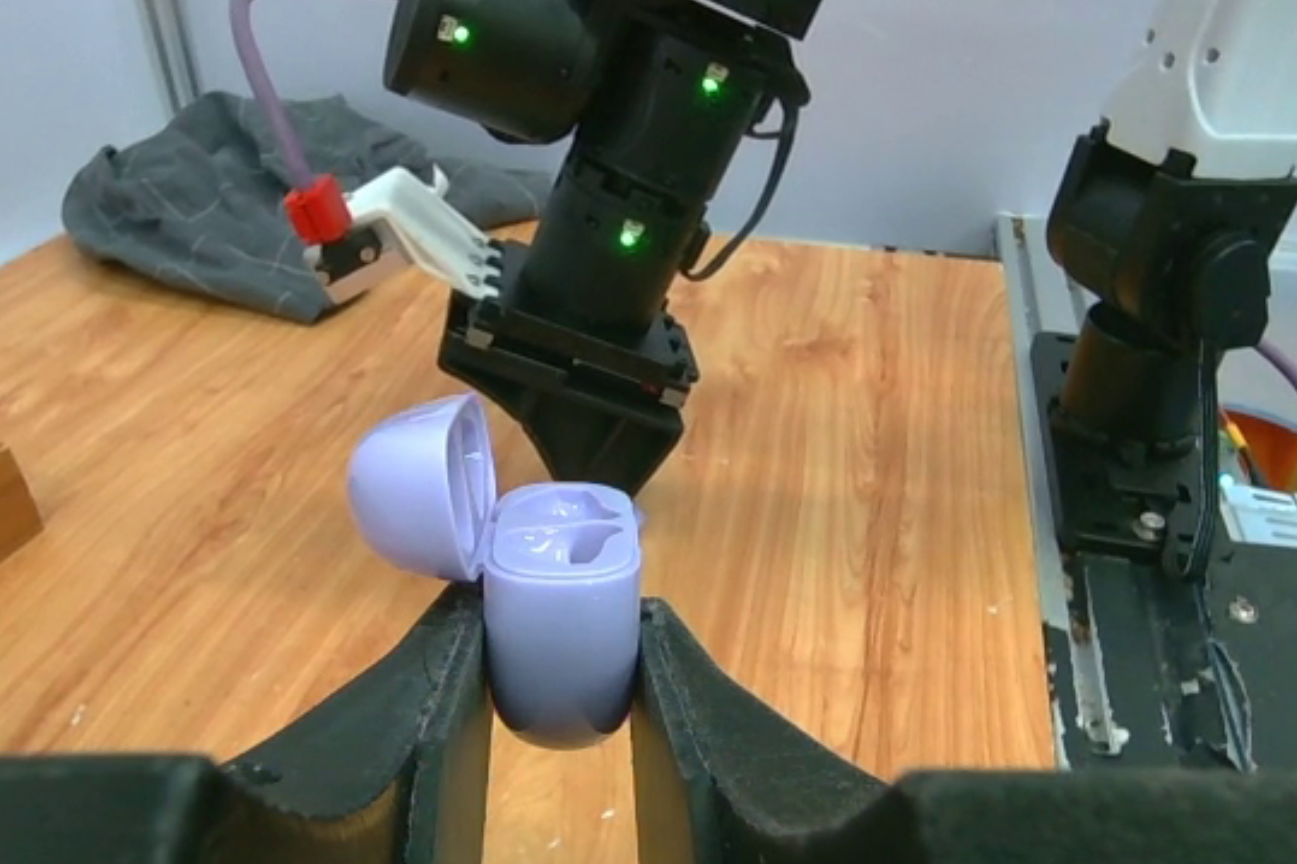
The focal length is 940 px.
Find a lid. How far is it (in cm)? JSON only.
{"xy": [422, 470], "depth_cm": 11.4}
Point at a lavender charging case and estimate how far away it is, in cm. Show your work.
Pixel: (549, 547)
Opposite edges: (414, 410), (631, 695)
Apparent size = √((631 − 414)² + (695 − 410)²) = 358 px
Real size ≈ 4.6 cm
Distance = focal length × real size ÷ apparent size = 940 × 4.6 ÷ 358 = 12.1 cm
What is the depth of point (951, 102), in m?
0.697
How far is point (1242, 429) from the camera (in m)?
0.500
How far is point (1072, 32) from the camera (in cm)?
64.9
